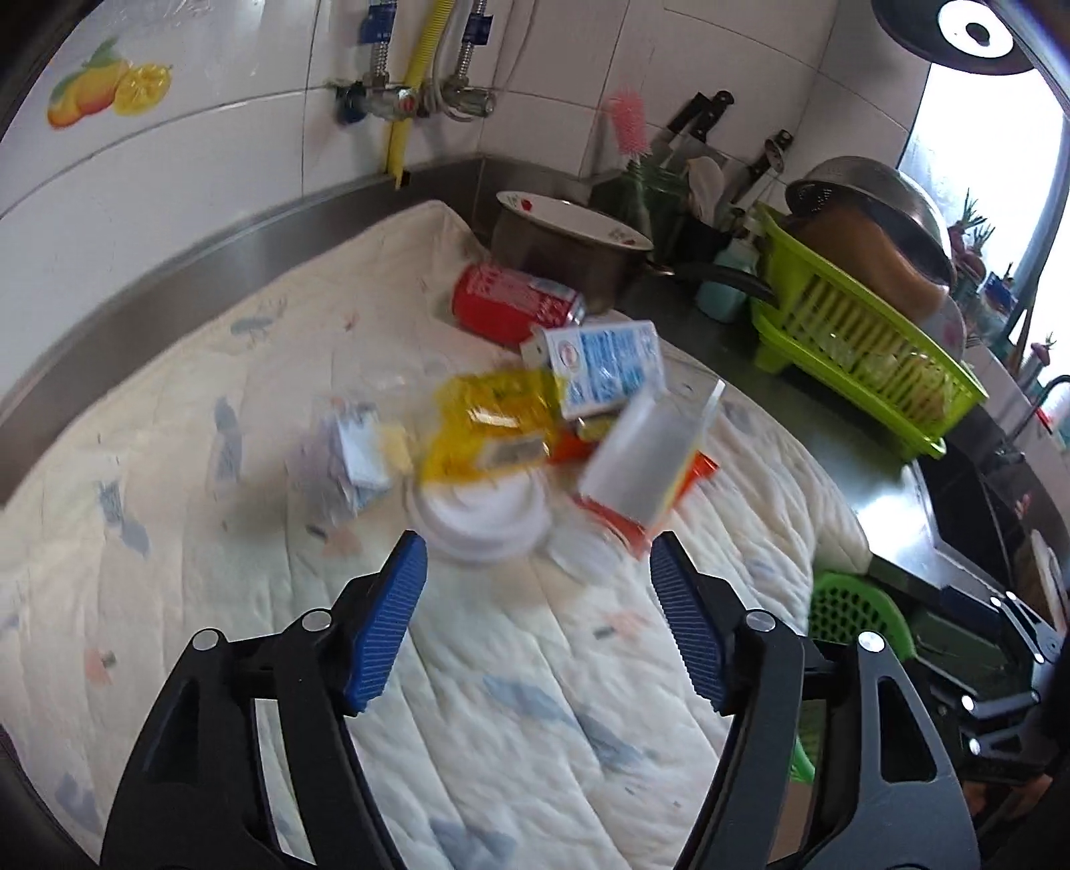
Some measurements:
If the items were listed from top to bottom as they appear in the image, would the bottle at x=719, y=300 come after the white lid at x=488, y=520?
No.
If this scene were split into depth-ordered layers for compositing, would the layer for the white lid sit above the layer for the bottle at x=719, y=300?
Yes.
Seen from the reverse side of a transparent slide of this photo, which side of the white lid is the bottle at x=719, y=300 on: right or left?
Left.
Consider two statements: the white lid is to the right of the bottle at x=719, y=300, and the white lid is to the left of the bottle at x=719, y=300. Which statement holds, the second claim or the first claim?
The second claim.
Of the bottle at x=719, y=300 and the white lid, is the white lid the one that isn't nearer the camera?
No.
